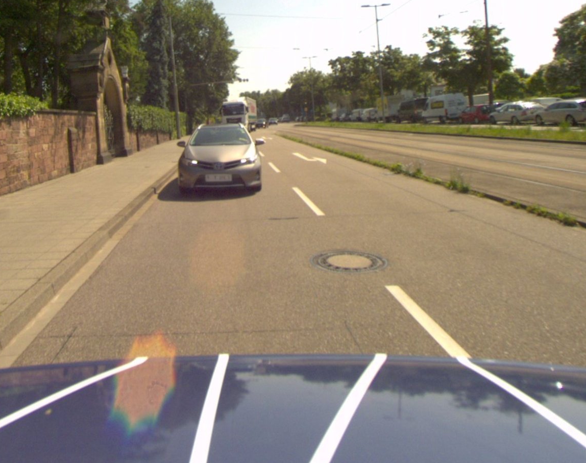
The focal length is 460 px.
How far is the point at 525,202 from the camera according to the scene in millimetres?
8569

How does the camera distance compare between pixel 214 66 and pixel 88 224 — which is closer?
pixel 88 224

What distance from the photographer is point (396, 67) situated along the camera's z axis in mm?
60270

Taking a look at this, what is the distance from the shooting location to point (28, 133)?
34.0 feet

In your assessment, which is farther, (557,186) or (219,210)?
(557,186)

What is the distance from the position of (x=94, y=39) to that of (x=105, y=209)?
11.0 metres

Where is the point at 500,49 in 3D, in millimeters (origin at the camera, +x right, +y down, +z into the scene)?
(17406, -15548, 40128)

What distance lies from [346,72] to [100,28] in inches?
2567

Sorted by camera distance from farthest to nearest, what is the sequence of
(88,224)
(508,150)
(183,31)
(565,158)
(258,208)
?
(183,31) → (508,150) → (565,158) → (258,208) → (88,224)

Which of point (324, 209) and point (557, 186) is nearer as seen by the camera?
point (324, 209)

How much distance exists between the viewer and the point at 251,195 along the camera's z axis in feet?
33.1

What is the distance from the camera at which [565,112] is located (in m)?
28.4

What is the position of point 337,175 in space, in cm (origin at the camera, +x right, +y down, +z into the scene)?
(113, -155, 1305)

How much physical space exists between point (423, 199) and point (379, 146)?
12683 millimetres

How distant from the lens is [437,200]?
9.37m

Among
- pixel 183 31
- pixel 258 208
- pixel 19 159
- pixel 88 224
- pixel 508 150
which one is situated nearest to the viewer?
pixel 88 224

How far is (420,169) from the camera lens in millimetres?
13439

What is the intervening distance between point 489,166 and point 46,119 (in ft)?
39.4

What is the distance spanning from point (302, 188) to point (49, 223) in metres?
5.70

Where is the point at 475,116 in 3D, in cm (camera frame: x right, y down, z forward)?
(1412, -925, 3810)

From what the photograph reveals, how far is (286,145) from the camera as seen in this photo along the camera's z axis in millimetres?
26715

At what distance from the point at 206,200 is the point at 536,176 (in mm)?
7309

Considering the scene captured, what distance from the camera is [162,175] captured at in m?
13.1
